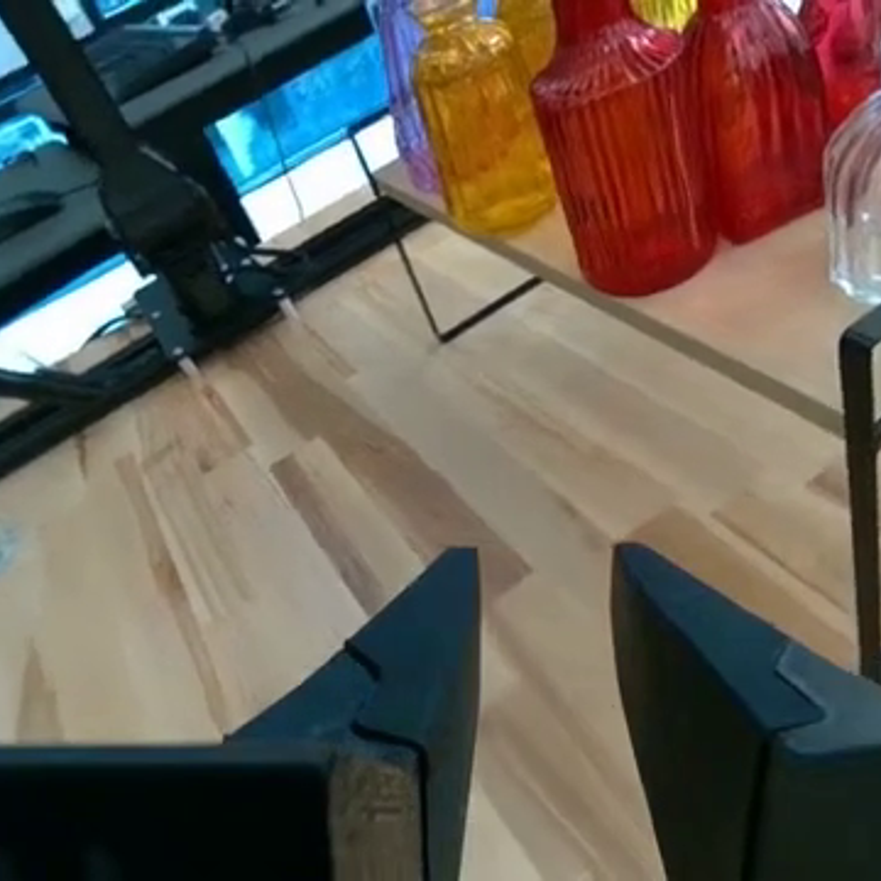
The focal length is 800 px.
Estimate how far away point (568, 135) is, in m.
0.301
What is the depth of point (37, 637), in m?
0.538
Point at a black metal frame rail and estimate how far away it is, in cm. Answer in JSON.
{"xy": [874, 429], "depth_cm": 24.3}
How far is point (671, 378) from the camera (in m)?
0.518
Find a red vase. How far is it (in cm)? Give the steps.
Location: (613, 84)
Edges: (551, 158), (697, 127)
Size in the image = √((697 − 551)² + (158 − 127)²) = 149 px
True size ≈ 5.6 cm
Depth = focal length × true size ÷ size in the image = 800 × 5.6 ÷ 149 = 30.1 cm
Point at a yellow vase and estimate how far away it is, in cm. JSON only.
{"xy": [471, 72], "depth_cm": 36.9}
